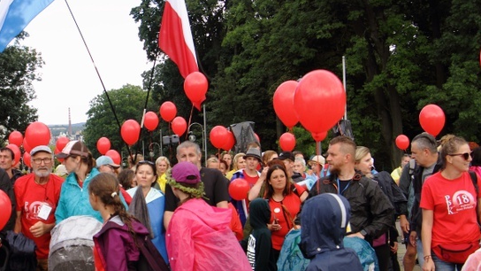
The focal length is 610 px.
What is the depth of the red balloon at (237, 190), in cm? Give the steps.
Edges: (239, 178), (239, 200)
True span: about 28.0 cm
Apparent span = 200 - 178 = 22 px
Depth = focal length * true span / apparent span = 610 * 28.0 / 22 = 776.4 cm
